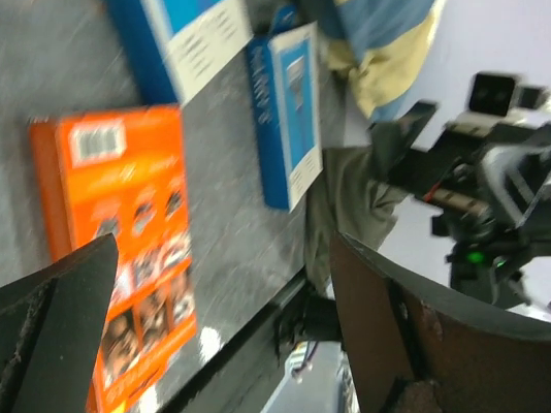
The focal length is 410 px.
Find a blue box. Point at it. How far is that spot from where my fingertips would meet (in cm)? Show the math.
Where the fingertips would meet: at (222, 241), depth ≈ 14.9 cm
Blue box: at (284, 55), depth ≈ 40.9 cm
Ahead = object depth - fingertip depth = 40.9 - 14.9 = 26.0 cm
Right of the fingertips ≈ 6.0 cm
Down from the fingertips ≈ -15.5 cm
Straight-line distance = √(ahead² + right² + down²) = √(26.0² + 6.0² + (-15.5)²) = 30.9 cm
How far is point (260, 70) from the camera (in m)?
0.400
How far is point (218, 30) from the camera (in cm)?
29.6
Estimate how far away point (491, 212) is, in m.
0.316
